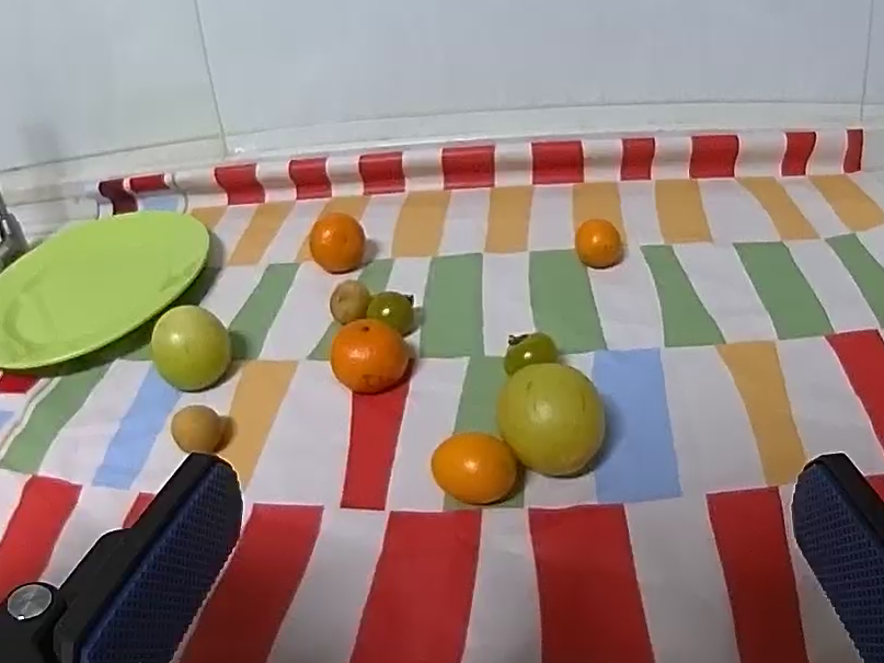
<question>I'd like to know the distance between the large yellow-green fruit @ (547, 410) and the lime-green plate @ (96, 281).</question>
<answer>approx. 40.5 cm</answer>
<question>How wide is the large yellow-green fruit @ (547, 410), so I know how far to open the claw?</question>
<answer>approx. 4.7 cm</answer>
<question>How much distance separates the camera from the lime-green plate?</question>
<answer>approx. 47.5 cm</answer>
